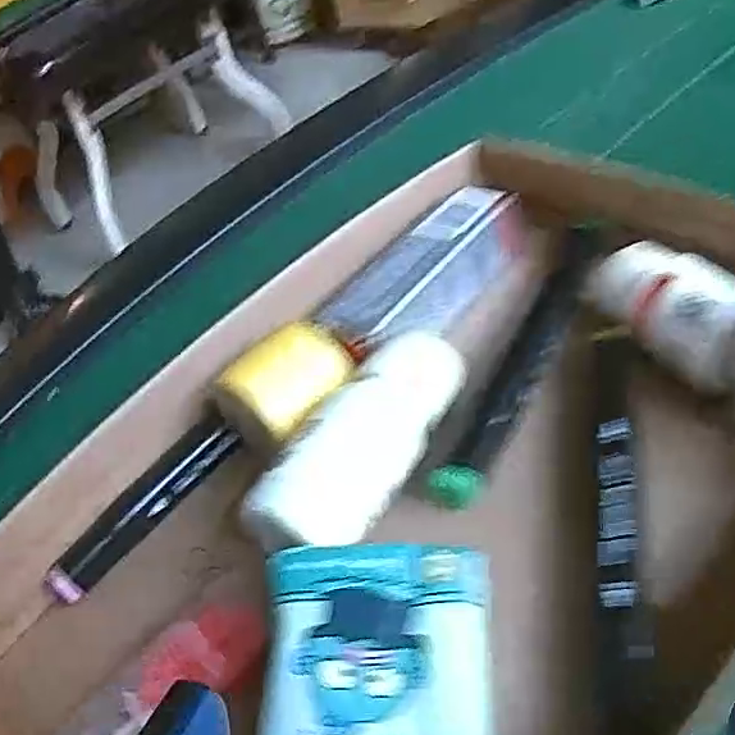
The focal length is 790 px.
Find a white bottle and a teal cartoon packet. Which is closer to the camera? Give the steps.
White bottle: at (360, 442), depth ≈ 22.2 cm
Teal cartoon packet: at (375, 704), depth ≈ 17.6 cm
Depths: 17.6 < 22.2
Answer: teal cartoon packet
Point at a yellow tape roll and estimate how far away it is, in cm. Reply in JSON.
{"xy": [283, 378], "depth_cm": 23.9}
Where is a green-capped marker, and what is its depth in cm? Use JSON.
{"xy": [507, 397], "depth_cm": 24.8}
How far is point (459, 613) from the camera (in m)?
0.194
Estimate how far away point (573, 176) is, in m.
0.298
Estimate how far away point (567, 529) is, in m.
0.229
